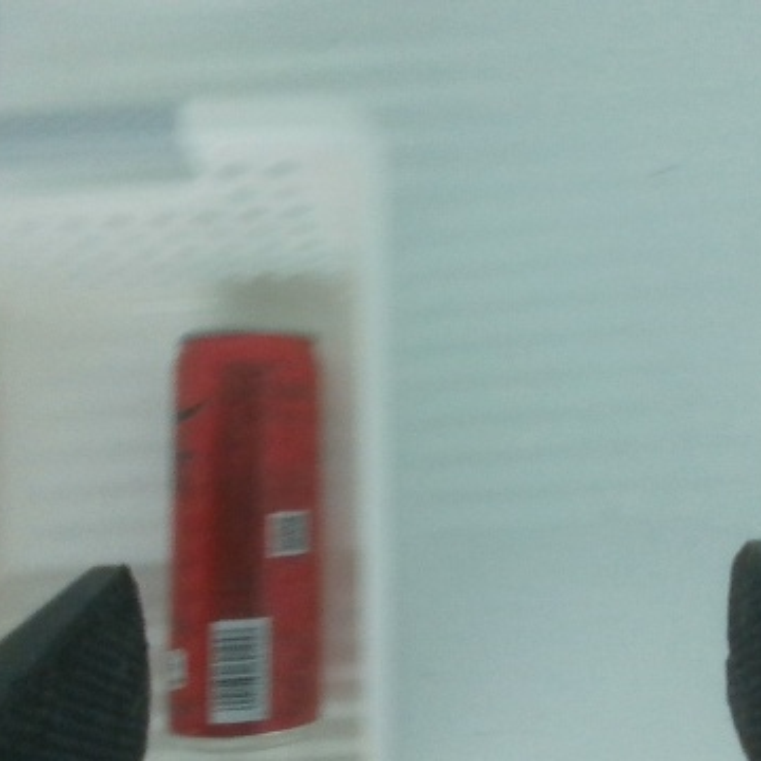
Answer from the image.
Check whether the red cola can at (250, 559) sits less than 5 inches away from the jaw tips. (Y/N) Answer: N.
